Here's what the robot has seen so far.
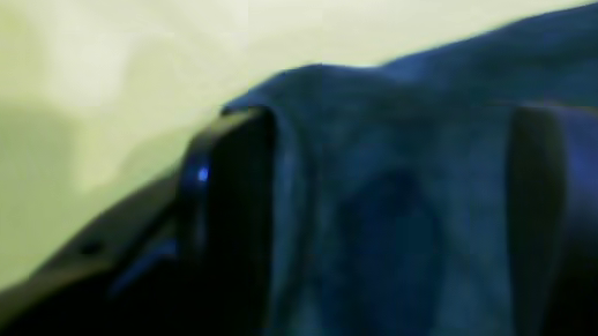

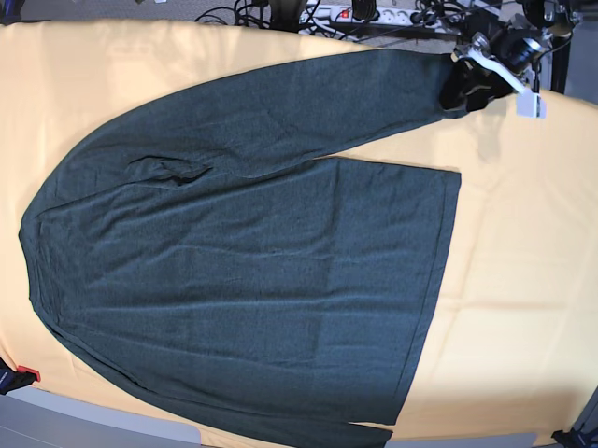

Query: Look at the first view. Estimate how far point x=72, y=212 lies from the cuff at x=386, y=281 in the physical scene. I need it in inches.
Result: roughly 2.6 inches
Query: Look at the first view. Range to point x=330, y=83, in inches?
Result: roughly 5.7 inches
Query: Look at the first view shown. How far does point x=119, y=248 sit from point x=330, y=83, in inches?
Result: roughly 3.0 inches
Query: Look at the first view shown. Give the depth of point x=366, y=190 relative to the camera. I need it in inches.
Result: roughly 5.7 inches
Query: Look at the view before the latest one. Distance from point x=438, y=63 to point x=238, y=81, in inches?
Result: roughly 2.0 inches
